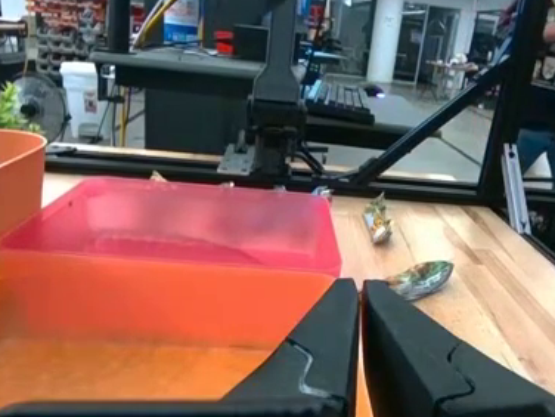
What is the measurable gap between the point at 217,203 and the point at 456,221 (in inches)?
13.65

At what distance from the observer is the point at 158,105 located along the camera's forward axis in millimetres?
2411

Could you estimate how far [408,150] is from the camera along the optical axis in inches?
29.00

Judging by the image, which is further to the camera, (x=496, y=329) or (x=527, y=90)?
(x=527, y=90)

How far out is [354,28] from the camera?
4.334 m

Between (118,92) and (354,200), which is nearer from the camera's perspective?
(354,200)

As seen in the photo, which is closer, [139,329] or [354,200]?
[139,329]

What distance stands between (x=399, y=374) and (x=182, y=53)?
1.144m

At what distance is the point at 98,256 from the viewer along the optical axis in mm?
350

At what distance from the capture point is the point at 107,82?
1105 millimetres

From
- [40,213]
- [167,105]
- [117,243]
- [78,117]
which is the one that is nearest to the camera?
[40,213]

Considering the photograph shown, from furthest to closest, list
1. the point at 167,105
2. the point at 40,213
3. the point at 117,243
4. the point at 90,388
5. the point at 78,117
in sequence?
the point at 78,117 > the point at 167,105 > the point at 117,243 > the point at 40,213 > the point at 90,388

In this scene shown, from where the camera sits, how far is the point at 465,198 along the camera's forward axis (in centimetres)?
72.6

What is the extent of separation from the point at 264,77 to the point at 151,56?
1.484ft

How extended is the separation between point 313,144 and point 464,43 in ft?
12.791

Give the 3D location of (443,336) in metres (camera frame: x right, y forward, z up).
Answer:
(0.027, 0.074, -0.020)

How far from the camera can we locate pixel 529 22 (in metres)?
0.650

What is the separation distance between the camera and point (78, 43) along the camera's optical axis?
3.666 meters

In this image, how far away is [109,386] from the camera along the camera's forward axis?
13.05 inches

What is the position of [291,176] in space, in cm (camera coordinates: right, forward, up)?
(2.3, 75.0, 4.9)

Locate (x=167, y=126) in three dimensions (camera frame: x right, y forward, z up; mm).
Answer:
(-542, 2436, 407)

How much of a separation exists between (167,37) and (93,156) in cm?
62.3

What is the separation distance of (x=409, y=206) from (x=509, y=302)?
254 millimetres
